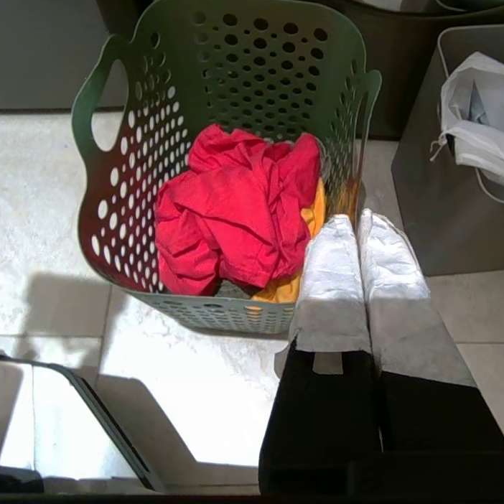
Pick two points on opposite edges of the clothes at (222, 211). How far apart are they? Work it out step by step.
Physical size ≈ 20.2 cm
Opposite edges: (155, 205), (303, 219)
Size in the image = √((303 - 155)² + (219 - 205)²) = 149 px
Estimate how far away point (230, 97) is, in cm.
71.6
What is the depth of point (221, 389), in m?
0.684
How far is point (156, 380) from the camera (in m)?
0.679
